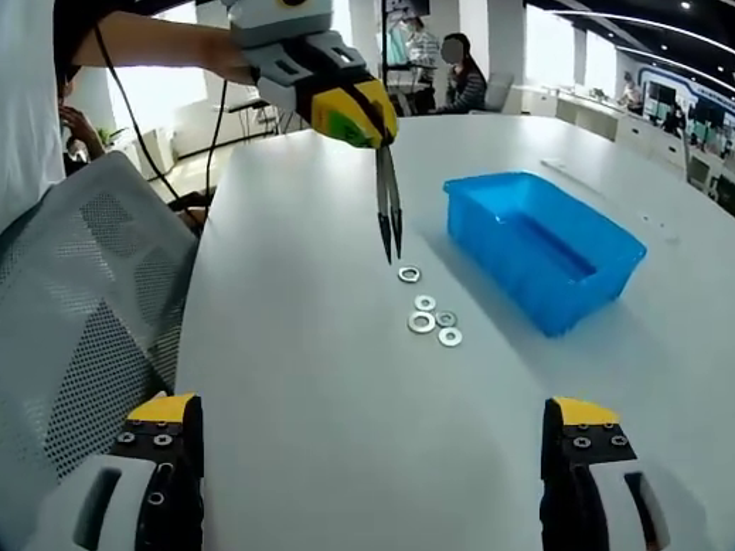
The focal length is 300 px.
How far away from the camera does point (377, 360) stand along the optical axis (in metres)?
0.183

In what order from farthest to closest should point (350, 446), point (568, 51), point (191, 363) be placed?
point (568, 51) → point (191, 363) → point (350, 446)

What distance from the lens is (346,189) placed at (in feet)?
1.268

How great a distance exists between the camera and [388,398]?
162mm

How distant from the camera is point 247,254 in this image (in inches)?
11.21

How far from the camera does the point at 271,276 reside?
254 millimetres

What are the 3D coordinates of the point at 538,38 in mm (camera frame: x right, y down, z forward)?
(2767, -3839, 3107)

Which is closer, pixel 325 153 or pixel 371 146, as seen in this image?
pixel 371 146

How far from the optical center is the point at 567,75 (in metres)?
3.521

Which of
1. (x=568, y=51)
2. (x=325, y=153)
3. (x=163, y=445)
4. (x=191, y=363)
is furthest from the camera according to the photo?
(x=568, y=51)

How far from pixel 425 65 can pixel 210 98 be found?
3243 mm

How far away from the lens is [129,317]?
0.192 metres

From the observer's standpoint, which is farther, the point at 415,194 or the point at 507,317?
the point at 415,194

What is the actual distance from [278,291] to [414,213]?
17.1cm

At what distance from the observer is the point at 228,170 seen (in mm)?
521

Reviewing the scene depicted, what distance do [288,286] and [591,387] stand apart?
0.240 m

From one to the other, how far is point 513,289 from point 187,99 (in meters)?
4.662

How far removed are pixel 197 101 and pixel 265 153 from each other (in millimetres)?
4054

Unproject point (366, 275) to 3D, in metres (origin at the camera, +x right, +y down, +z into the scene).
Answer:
(-0.001, 0.000, 0.248)

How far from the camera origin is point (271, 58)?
16.0 centimetres

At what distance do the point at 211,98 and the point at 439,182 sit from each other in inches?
171.32

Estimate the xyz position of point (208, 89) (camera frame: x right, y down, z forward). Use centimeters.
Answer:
(-224.1, -256.2, 315.8)
